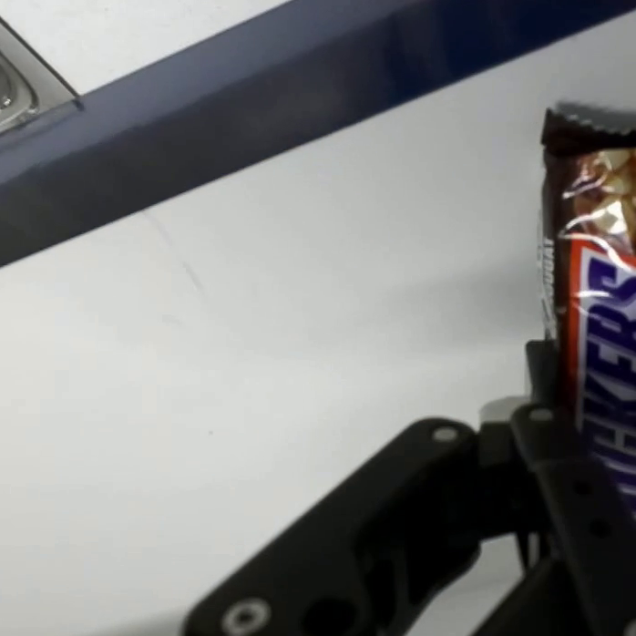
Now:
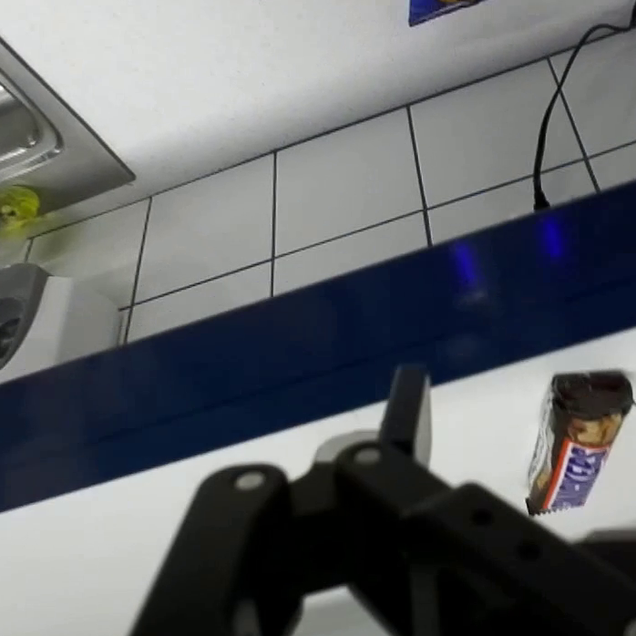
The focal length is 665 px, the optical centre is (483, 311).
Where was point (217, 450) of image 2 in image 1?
out of view
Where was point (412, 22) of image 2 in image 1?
out of view
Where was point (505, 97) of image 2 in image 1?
hidden
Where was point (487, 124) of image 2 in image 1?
hidden
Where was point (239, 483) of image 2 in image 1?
on the gripper
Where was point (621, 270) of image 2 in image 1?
out of view
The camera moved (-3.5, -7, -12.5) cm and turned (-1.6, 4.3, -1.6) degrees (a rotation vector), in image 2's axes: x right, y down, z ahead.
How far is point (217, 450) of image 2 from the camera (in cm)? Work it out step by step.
Same point in image 1: out of view, so can't triangulate
Depth: about 28.0 cm
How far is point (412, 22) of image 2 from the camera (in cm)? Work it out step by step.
Same point in image 1: out of view, so can't triangulate
Depth: about 77.8 cm
